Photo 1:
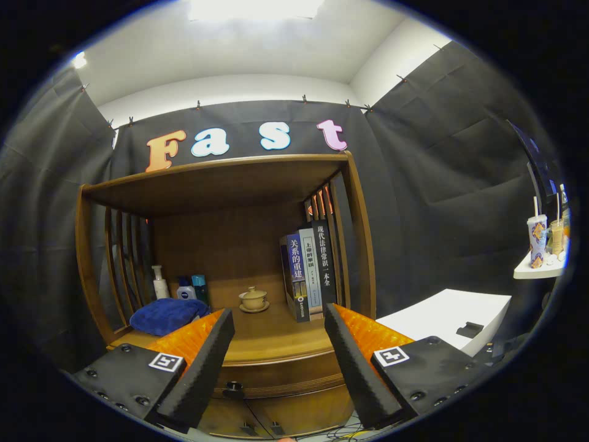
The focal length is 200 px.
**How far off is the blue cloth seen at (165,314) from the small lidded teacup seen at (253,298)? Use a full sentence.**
In the real scene, the small lidded teacup seen at (253,298) and the blue cloth seen at (165,314) are separated by 0.26 m, point to point.

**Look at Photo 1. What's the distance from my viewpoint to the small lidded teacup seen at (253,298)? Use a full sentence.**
In camera coordinates, the small lidded teacup seen at (253,298) has a depth of 0.54 m.

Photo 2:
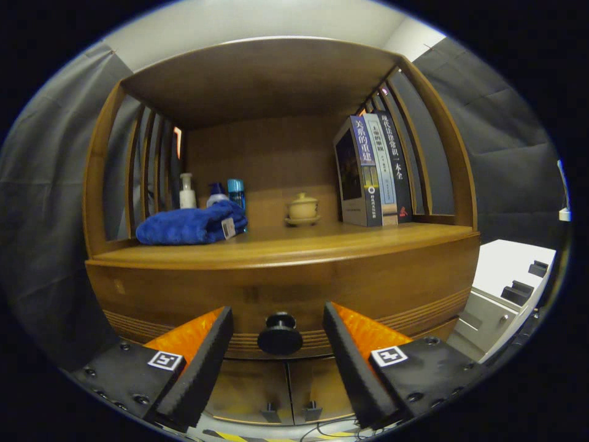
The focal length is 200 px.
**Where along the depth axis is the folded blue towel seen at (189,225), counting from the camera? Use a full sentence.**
The z-distance from the camera to the folded blue towel seen at (189,225) is 0.28 m.

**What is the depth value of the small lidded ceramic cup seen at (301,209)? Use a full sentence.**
Seen from the camera, the small lidded ceramic cup seen at (301,209) lies at a depth of 0.47 m.

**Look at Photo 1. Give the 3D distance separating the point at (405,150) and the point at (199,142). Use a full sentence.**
distance from the point at (405,150) to the point at (199,142) is roughly 1.59 m

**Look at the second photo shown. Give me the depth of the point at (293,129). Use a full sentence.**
The distance between the lens and the point at (293,129) is 0.58 m.

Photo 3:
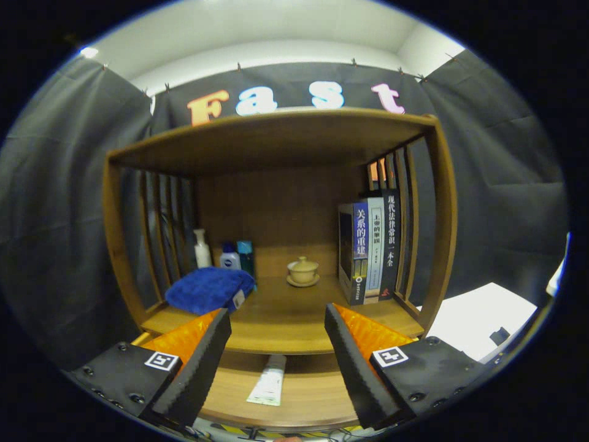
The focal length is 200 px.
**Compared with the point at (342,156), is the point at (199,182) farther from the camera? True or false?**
True

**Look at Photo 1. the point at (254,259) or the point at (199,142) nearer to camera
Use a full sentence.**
Between the point at (254,259) and the point at (199,142), the one that comes first in depth is the point at (254,259).

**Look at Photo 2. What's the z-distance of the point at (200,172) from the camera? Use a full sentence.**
From the look of it, the point at (200,172) is 0.56 m from the camera.

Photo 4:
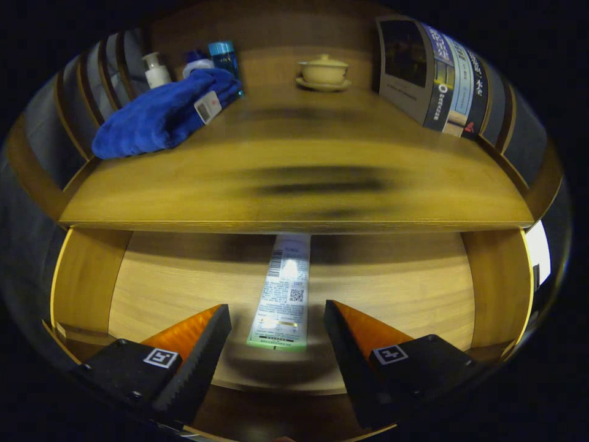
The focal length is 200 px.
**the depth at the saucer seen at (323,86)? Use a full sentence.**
The camera sees the saucer seen at (323,86) at a depth of 0.25 m.

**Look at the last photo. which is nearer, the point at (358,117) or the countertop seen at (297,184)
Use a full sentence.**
Weighing the point at (358,117) against the countertop seen at (297,184) for camera distance, the nearer is the countertop seen at (297,184).

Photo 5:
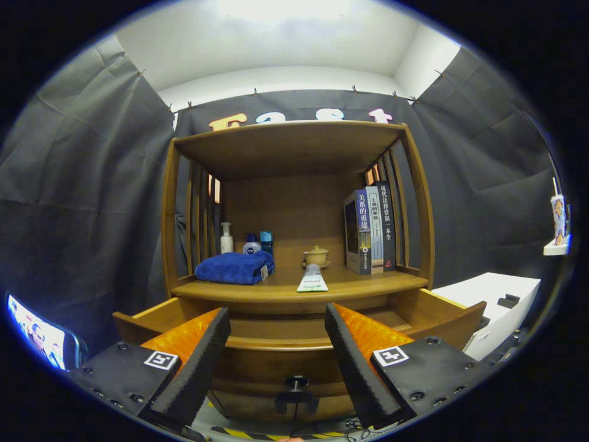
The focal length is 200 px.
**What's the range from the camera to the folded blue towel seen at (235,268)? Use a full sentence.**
The depth of the folded blue towel seen at (235,268) is 0.45 m.

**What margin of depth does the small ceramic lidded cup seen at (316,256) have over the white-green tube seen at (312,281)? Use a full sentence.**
Along the optical axis, the small ceramic lidded cup seen at (316,256) is offset behind the white-green tube seen at (312,281) by 0.22 m.

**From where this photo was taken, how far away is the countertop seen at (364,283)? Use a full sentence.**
The camera is separated from the countertop seen at (364,283) by 0.40 m.

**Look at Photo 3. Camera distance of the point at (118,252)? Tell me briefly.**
The point at (118,252) sits 0.26 m from the camera.

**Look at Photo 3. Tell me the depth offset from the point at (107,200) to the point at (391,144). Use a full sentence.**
The extra depth of the point at (391,144) over the point at (107,200) is 0.14 m.

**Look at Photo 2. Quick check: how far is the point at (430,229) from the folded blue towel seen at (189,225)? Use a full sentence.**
As the crow flies, the point at (430,229) to the folded blue towel seen at (189,225) is 0.36 m.

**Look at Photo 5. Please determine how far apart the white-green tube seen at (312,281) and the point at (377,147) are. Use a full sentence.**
A string stretched from the white-green tube seen at (312,281) to the point at (377,147) would measure 0.44 m.

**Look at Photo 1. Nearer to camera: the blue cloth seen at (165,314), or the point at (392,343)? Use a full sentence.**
Between the point at (392,343) and the blue cloth seen at (165,314), the nearer to the camera turns out to be the point at (392,343).

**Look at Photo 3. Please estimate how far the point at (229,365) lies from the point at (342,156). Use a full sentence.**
distance from the point at (229,365) to the point at (342,156) is roughly 0.64 m

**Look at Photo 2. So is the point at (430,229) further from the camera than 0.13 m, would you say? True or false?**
True

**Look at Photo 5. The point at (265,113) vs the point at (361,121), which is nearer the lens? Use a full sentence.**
Checking the point at (265,113) against the point at (361,121), the one with less depth is the point at (361,121).

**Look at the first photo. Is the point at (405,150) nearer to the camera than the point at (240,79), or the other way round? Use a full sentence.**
Of the two, the point at (240,79) and the point at (405,150), the one nearest the camera is the point at (405,150).

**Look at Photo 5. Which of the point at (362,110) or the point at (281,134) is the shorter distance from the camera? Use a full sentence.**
Of the point at (281,134) and the point at (362,110), the one nearer the lens is the point at (281,134).

